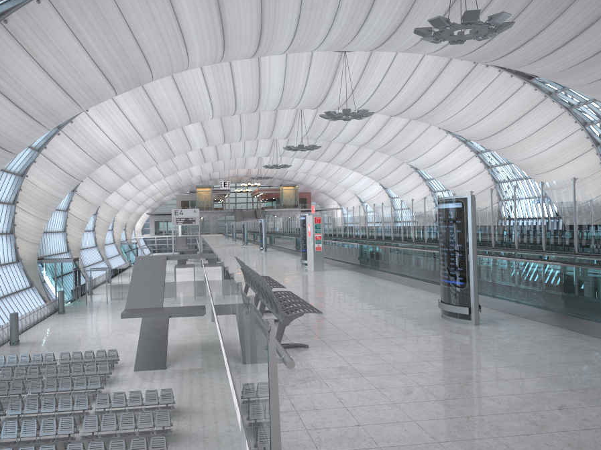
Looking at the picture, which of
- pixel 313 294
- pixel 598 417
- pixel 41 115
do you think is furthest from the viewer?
pixel 41 115

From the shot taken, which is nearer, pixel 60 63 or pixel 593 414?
pixel 593 414

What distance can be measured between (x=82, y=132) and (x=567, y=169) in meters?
40.8

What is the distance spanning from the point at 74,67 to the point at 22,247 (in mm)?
23505

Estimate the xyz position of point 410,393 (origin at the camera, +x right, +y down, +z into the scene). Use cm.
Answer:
(97, 149, 531)

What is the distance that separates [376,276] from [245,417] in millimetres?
12355

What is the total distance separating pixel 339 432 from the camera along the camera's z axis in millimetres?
4353

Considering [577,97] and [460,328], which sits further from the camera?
[577,97]

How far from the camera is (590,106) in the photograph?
46452mm

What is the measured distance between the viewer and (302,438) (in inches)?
167

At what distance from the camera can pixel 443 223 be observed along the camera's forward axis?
9141 mm

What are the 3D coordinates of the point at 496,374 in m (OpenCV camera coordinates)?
(1.91, 1.46, 5.89)

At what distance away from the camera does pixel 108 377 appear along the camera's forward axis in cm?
2487

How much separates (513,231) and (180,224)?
24107 millimetres

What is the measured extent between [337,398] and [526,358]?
8.25ft

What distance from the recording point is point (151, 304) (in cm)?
2723

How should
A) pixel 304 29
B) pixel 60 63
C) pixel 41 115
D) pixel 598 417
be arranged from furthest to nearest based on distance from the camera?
pixel 304 29 > pixel 41 115 > pixel 60 63 > pixel 598 417

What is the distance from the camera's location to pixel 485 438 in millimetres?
4179

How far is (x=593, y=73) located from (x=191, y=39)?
23696 millimetres

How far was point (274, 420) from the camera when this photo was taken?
2.87 metres

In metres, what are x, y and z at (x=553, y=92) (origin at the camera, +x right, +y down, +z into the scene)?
(19.80, -10.37, 46.99)

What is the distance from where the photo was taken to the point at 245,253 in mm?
32944

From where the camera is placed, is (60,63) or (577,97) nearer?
(60,63)
